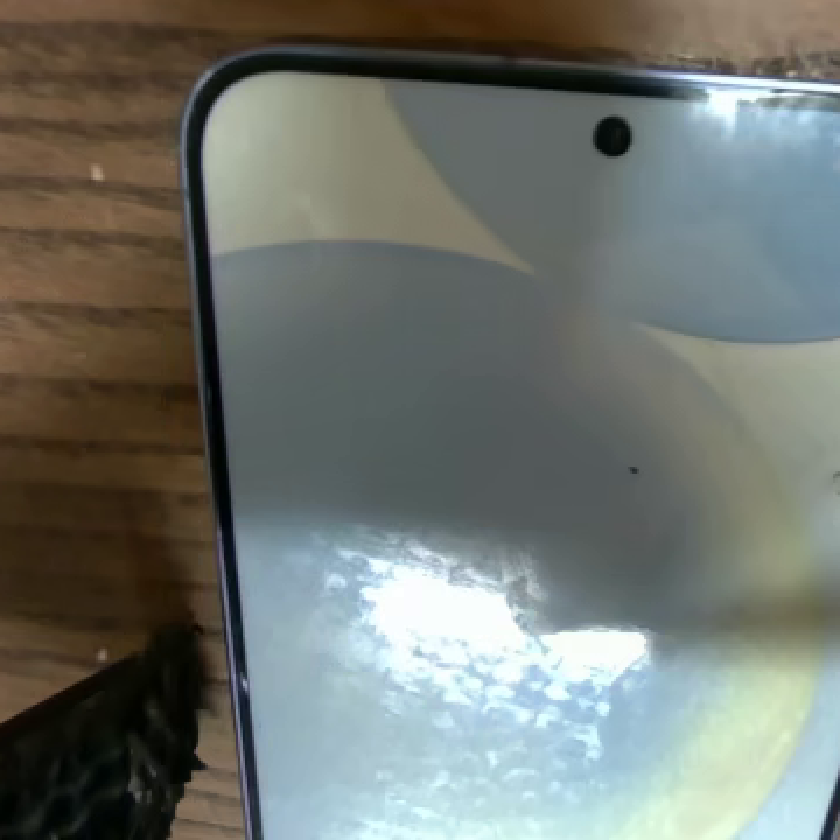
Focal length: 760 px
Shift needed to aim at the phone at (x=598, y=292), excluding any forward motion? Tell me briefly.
That's 1 centimetre right and 5 centimetres up.

